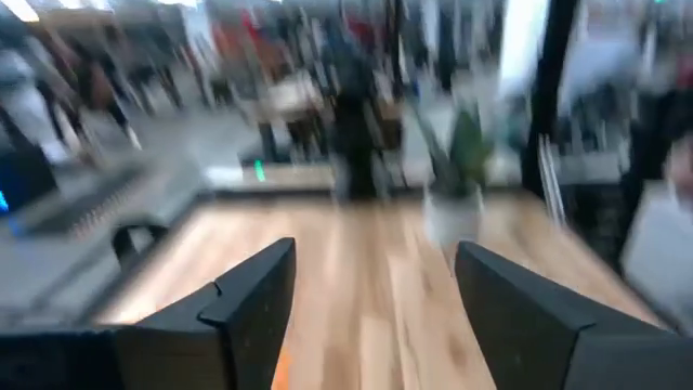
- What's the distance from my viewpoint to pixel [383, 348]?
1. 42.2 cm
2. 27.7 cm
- 1
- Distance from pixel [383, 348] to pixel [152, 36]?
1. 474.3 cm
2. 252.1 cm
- 1
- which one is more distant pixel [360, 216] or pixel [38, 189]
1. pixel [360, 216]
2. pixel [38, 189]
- 2
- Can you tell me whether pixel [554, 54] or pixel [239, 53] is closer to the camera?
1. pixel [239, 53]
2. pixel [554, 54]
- 2
